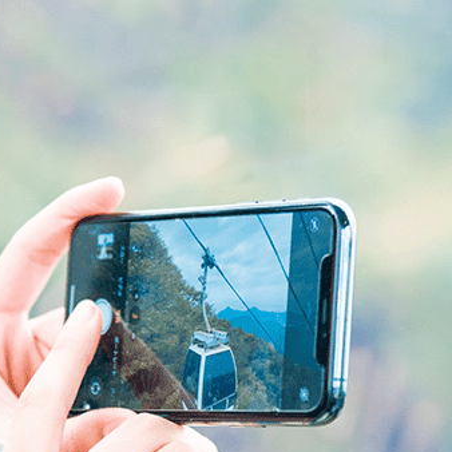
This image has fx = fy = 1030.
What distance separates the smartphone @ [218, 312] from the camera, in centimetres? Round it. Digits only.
51
